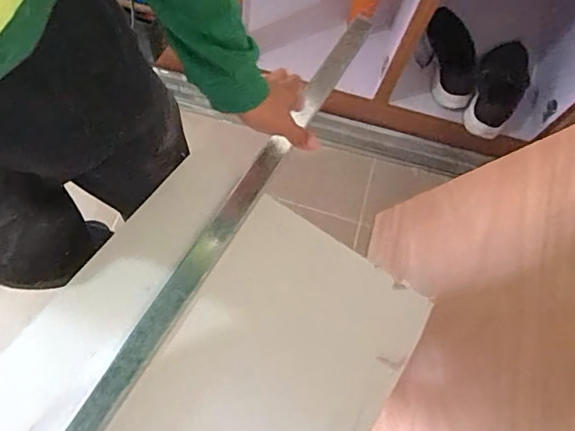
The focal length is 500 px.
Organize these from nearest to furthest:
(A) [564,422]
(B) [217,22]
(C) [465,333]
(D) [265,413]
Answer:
(B) [217,22]
(D) [265,413]
(A) [564,422]
(C) [465,333]

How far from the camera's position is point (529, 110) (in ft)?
4.24

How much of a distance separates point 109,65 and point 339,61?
0.43 m

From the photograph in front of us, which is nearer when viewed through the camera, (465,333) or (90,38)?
(90,38)

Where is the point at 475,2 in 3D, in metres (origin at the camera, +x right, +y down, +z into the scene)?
(0.484, -0.560, 1.374)

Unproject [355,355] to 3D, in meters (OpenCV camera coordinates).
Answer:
(0.080, 0.171, 0.632)

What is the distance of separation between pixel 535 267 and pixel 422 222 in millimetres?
312

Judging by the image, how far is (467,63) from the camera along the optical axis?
1299 mm

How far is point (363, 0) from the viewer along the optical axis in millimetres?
1203

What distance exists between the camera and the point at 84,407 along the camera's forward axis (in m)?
0.54

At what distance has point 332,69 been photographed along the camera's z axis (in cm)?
84.4

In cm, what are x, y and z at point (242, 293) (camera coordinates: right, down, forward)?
(-6.2, 10.3, 66.3)

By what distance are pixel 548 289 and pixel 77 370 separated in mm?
643

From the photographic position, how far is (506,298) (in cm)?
82.4

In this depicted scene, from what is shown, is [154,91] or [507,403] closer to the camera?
[154,91]

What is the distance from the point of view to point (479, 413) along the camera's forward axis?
0.75 m

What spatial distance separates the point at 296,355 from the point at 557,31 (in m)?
1.09

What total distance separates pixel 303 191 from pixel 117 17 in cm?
84.4

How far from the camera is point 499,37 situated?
4.413 ft

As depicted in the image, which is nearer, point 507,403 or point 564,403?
point 564,403

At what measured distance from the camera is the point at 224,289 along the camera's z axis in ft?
2.18

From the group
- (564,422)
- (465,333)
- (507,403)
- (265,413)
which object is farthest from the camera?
(465,333)

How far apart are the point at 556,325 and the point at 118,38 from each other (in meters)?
0.66
